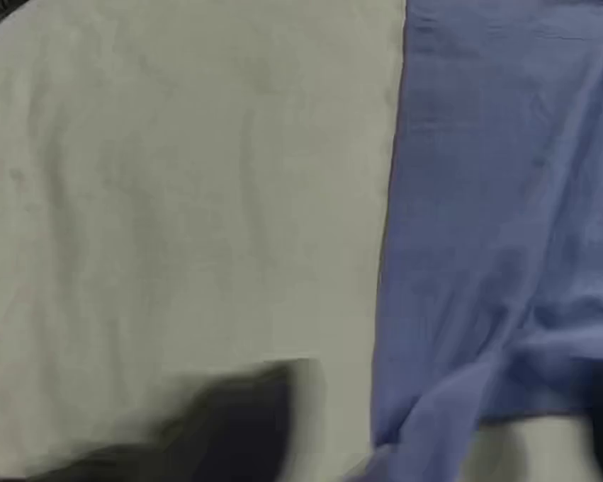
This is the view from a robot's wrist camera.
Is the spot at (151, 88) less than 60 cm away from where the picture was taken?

Yes

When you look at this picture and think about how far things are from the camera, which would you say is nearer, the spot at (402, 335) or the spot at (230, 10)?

The spot at (402, 335)

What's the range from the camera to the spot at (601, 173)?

16.8 cm

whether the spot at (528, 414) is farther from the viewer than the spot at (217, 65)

No

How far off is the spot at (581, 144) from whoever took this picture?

18.1 cm

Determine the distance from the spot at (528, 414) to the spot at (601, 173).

14.8 cm

